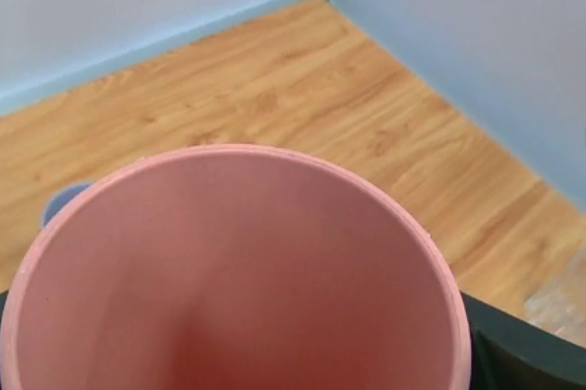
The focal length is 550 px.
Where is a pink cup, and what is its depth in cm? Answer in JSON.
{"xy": [235, 337], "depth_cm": 13.9}
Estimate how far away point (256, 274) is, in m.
0.128
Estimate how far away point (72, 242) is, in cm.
10.3
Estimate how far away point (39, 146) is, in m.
0.602
